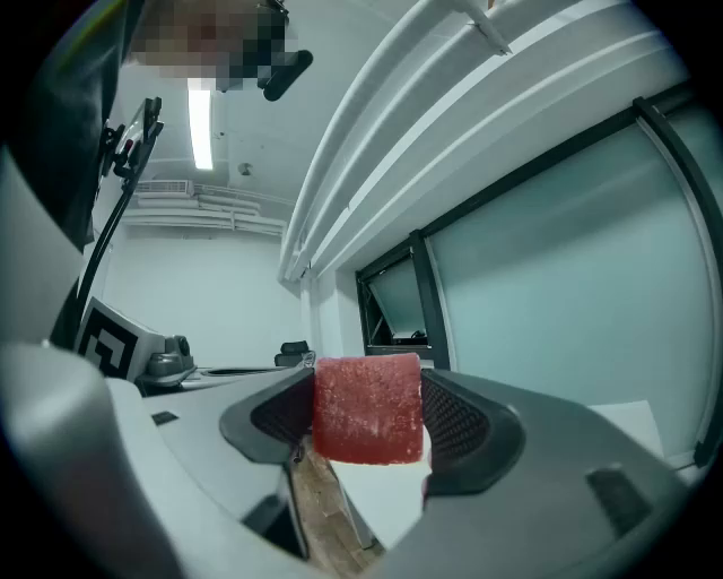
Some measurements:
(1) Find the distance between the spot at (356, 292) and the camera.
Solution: 76.6 inches.
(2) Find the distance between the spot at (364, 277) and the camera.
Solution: 74.1 inches.
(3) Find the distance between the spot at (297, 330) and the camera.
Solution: 97.4 inches.
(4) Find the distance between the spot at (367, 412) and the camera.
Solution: 3.3 inches.
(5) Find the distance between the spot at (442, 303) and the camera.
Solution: 44.4 inches.
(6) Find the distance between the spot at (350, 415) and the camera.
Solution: 3.3 inches.
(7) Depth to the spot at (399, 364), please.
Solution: 3.7 inches.
